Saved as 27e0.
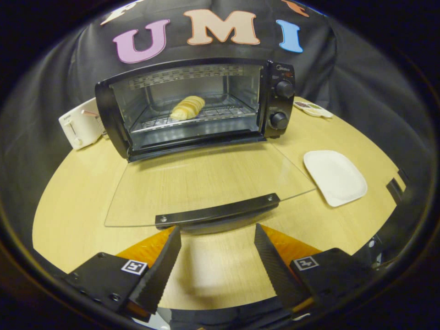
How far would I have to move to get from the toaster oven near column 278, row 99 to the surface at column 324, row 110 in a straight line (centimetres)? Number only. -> 47.3
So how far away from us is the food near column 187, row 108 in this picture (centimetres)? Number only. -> 24.4
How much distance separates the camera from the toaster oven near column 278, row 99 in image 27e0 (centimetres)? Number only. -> 24.5
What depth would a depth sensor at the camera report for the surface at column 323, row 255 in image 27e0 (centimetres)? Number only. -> 6.1
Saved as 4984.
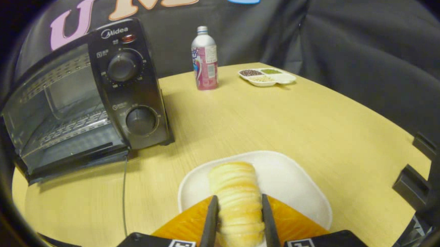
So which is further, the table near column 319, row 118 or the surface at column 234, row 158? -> table near column 319, row 118
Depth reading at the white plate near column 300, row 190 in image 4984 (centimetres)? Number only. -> 14.2
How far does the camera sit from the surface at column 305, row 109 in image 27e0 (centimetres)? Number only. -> 50.2
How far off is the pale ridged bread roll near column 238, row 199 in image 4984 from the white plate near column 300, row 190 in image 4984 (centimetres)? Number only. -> 7.0
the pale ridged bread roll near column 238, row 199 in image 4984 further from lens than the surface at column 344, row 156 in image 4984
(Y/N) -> N.
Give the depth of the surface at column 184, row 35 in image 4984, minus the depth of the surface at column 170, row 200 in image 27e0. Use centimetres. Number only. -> 35.8
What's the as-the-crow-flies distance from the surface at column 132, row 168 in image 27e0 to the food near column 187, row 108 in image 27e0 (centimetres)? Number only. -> 18.4
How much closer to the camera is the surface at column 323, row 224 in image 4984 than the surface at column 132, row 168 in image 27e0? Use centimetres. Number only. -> 18.2
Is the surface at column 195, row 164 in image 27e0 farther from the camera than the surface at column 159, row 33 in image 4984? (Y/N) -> N.
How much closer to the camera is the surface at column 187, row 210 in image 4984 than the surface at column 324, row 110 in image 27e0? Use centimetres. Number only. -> 40.2
